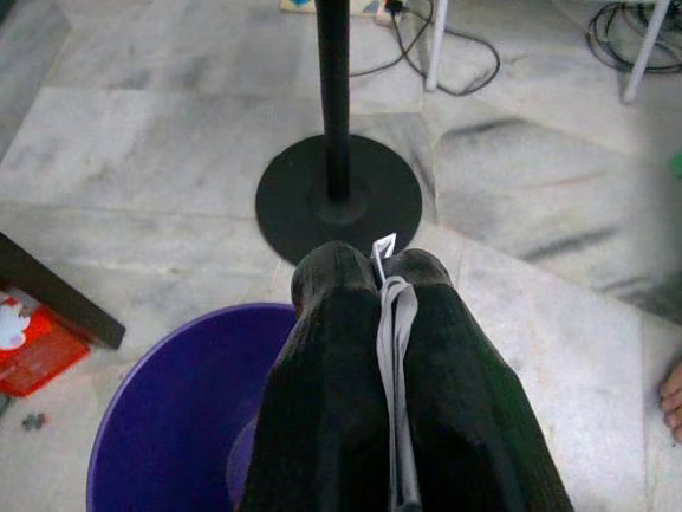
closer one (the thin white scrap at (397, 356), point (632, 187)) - The thin white scrap at (397, 356)
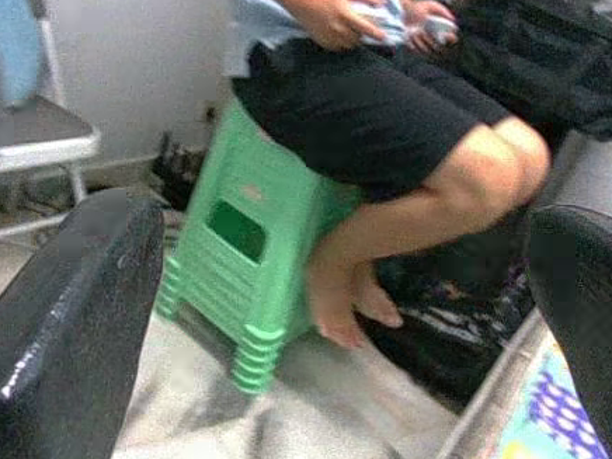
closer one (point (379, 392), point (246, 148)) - Point (246, 148)
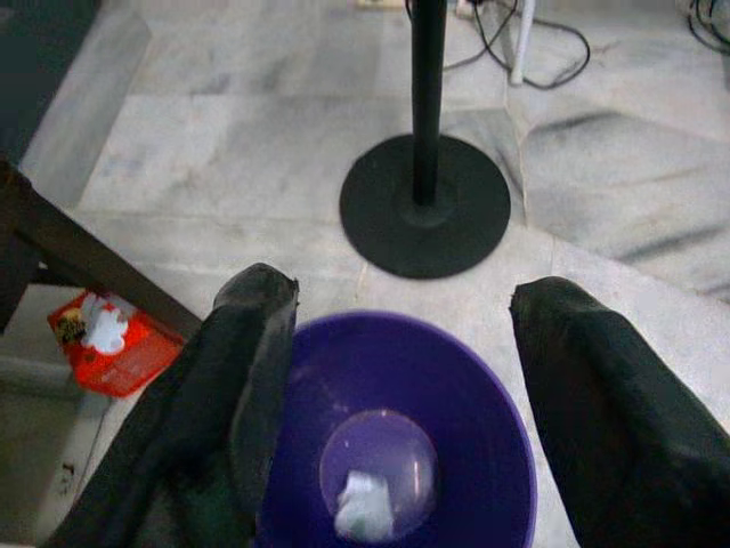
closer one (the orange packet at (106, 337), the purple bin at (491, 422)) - The purple bin
